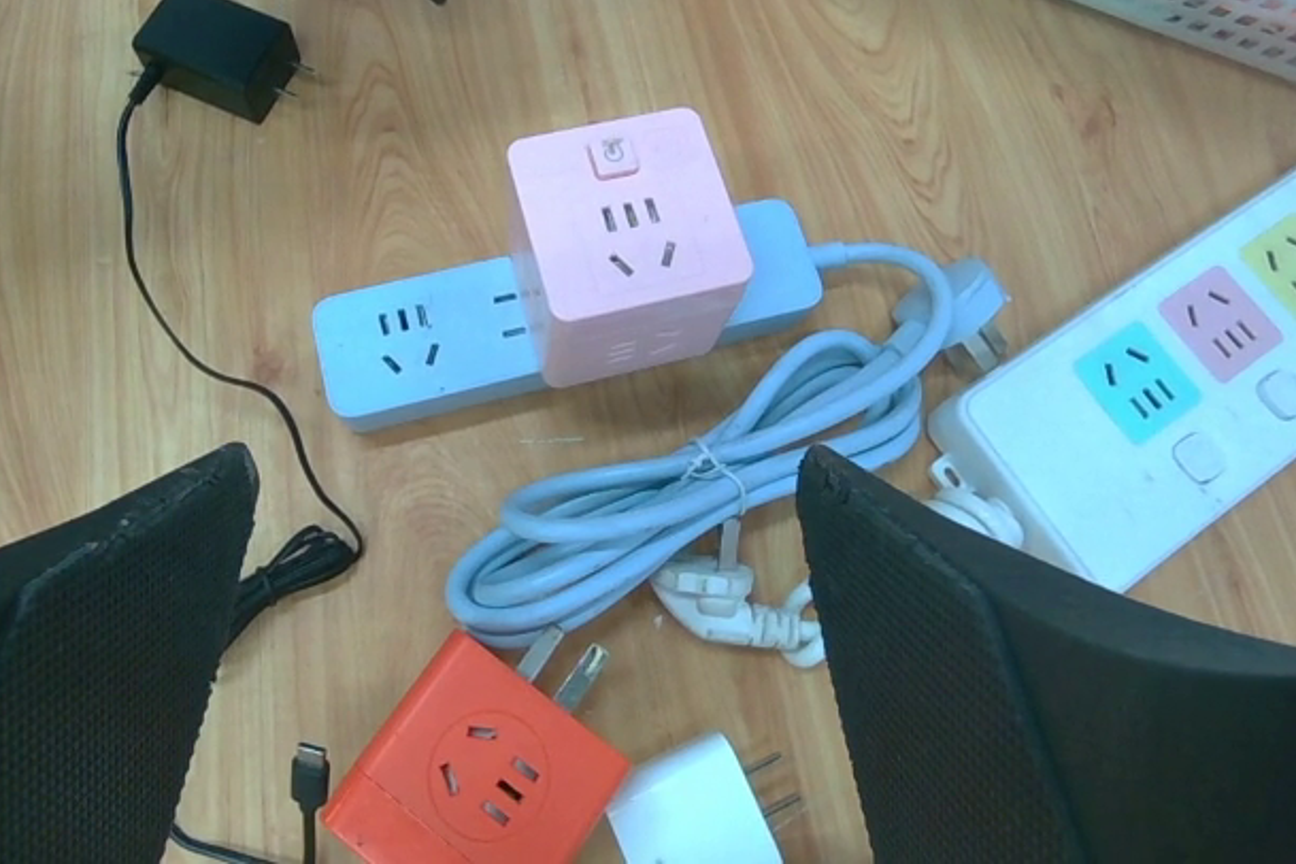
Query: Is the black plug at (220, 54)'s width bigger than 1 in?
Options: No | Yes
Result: Yes
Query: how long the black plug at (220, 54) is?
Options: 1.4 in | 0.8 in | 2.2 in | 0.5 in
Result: 2.2 in
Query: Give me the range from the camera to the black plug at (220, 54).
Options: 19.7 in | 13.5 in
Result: 13.5 in
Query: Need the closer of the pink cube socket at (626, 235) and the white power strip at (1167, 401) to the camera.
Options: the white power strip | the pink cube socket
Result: the pink cube socket
